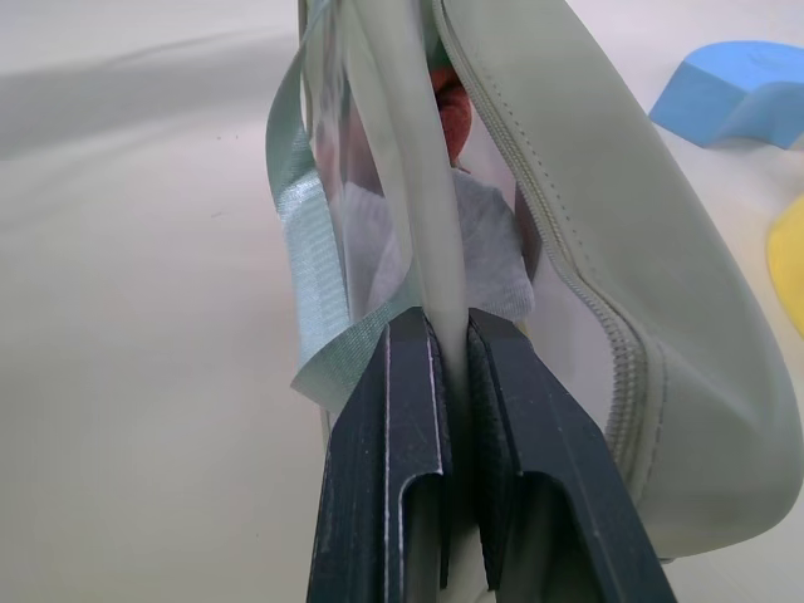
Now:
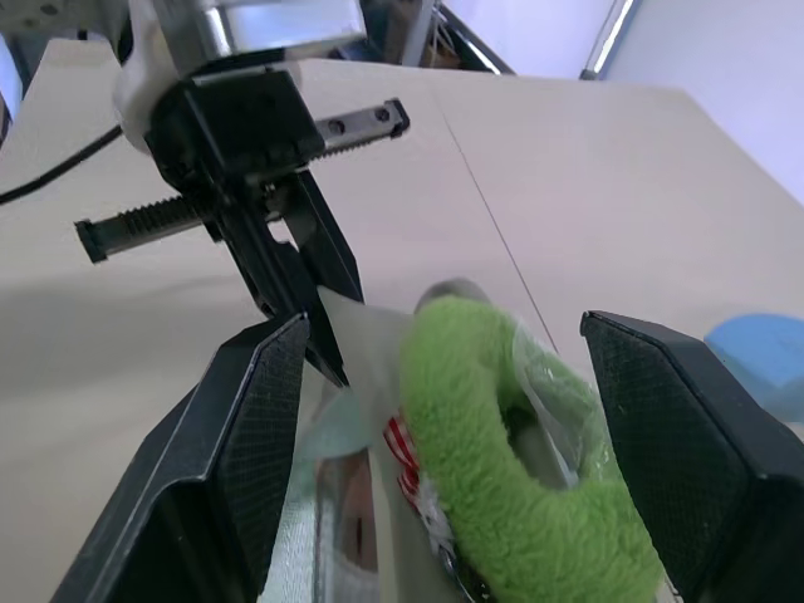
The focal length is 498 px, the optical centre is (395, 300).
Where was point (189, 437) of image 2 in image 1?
on the gripper
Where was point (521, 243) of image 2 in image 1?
hidden
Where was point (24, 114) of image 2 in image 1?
out of view
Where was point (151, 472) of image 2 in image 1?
on the gripper
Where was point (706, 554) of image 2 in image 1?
on the gripper
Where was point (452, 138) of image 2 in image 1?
out of view
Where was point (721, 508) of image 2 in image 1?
on the gripper
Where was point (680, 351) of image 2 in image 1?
on the gripper
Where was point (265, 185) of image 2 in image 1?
out of view
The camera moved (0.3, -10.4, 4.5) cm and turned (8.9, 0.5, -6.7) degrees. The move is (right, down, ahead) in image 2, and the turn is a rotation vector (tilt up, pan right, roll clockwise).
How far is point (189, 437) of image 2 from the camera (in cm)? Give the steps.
In image 1: it moves with the camera, so can't triangulate
Estimated depth ≈ 6.2 cm
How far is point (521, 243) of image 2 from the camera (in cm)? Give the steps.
In image 1: hidden, so can't triangulate
Estimated depth ≈ 43.6 cm
